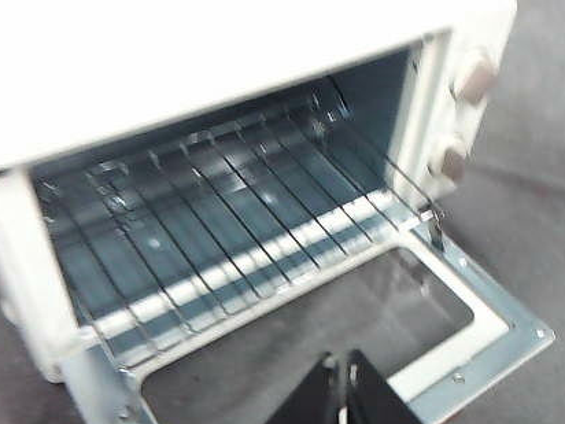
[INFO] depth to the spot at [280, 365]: 43.8 cm
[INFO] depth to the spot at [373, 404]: 9.5 cm
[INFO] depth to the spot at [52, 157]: 29.4 cm
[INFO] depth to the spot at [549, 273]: 51.0 cm
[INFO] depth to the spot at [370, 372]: 10.6 cm
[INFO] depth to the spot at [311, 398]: 9.8 cm
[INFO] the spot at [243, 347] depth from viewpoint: 44.7 cm
